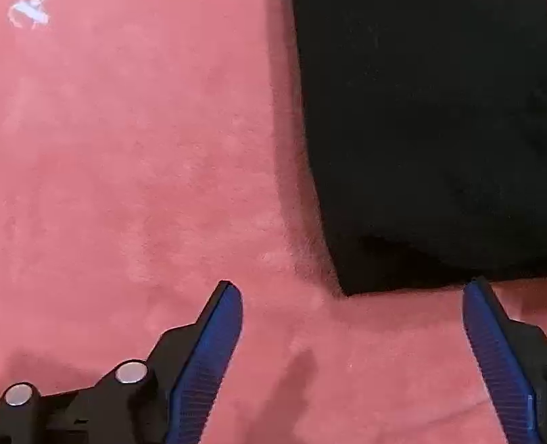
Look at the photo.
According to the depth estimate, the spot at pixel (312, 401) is 21 cm from the camera.
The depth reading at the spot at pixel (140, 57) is 21 cm.
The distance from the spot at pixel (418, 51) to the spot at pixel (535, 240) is 14 cm.
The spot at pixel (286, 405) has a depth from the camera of 20 cm.
